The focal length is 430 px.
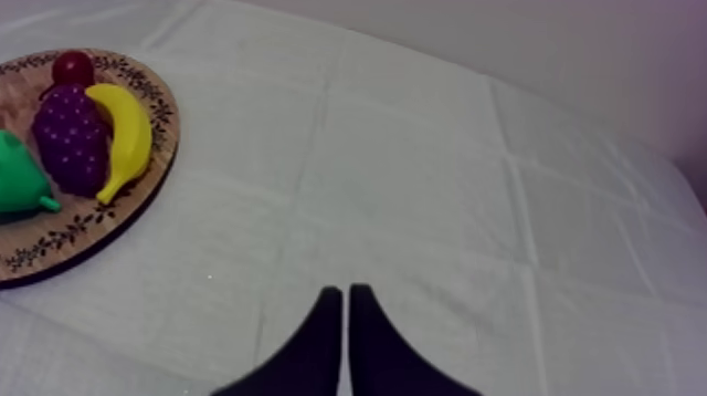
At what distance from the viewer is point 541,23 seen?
54.2cm

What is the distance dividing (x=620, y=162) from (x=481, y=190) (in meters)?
0.309

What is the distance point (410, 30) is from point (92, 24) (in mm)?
455

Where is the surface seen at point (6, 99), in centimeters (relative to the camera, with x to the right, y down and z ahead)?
(-37.6, -10.7, 34.3)

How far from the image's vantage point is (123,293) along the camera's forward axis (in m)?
0.254

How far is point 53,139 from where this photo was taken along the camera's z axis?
0.284 m

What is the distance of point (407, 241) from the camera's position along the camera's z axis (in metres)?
0.348

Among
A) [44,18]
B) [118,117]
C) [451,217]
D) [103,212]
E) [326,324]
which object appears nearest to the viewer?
[326,324]

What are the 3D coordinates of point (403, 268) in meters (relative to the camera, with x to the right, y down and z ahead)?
(0.039, 0.054, 0.327)

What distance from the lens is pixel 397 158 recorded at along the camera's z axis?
42.2 cm

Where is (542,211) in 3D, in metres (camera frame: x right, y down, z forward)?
(0.199, 0.014, 0.421)

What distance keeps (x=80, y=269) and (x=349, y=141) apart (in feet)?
0.899

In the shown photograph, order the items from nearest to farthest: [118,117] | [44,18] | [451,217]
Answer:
[118,117]
[451,217]
[44,18]

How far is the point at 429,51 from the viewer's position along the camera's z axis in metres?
0.602

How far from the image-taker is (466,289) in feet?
1.075

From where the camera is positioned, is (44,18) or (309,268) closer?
(309,268)

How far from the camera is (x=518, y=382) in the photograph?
275 mm

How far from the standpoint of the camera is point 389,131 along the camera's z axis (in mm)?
452

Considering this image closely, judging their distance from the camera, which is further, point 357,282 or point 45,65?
point 45,65

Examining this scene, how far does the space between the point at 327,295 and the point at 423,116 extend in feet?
1.358

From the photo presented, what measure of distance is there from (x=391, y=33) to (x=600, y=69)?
1.086ft

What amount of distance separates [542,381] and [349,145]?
0.276 metres

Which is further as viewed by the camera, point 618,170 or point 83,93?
point 618,170
